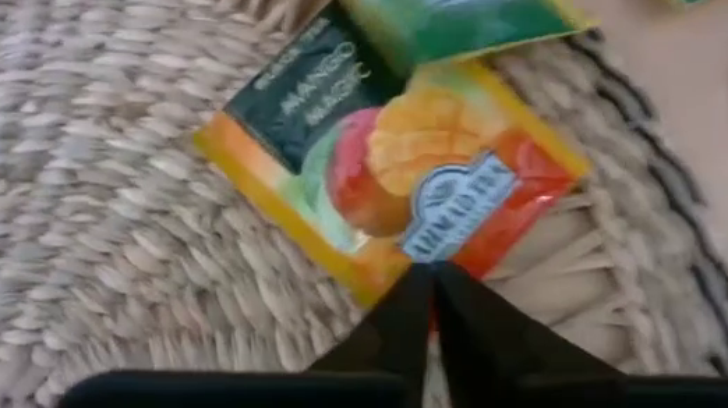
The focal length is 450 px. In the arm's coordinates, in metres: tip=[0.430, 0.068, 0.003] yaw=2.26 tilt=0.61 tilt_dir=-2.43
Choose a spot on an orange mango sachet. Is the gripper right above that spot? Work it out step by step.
Orange mango sachet: pixel (398, 181)
Going straight down, the gripper lands at: (428, 288)
Offset right in the image ≈ -0.007 m
Offset up in the image ≈ 0.024 m
Image right, in the arm's axes = (cos(yaw), sin(yaw)) = (cos(2.26), sin(2.26)) = (-0.636, 0.772)
Image up, in the arm's axes = (-sin(yaw), cos(yaw)) = (-0.772, -0.636)
Move = offset right × image right + offset up × image up = -0.007 × (-0.636, 0.772) + 0.024 × (-0.772, -0.636) = (-0.014, -0.021) m
Target = tip + move = (0.430, 0.068) + (-0.014, -0.021) = (0.416, 0.047) m
Distance to move = √((-0.014)² + (-0.021)²) = 0.025 m
Lined up (within 0.02 m)? 0.025 ≥ 0.02, so no
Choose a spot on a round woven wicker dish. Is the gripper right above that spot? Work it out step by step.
Round woven wicker dish: pixel (91, 217)
Going straight down, the gripper lands at: (428, 288)
Offset right in the image ≈ -0.085 m
Offset up in the image ≈ 0.017 m
Image right, in the arm's axes = (cos(yaw), sin(yaw)) = (cos(2.26), sin(2.26)) = (-0.636, 0.772)
Image up, in the arm's axes = (-sin(yaw), cos(yaw)) = (-0.772, -0.636)
Move = offset right × image right + offset up × image up = -0.085 × (-0.636, 0.772) + 0.017 × (-0.772, -0.636) = (0.041, -0.076) m
Target = tip + move = (0.430, 0.068) + (0.041, -0.076) = (0.471, -0.008) m
Distance to move = √(0.041² + (-0.076)²) = 0.086 m
Lined up (within 0.02 m)? 0.086 ≥ 0.02, so no
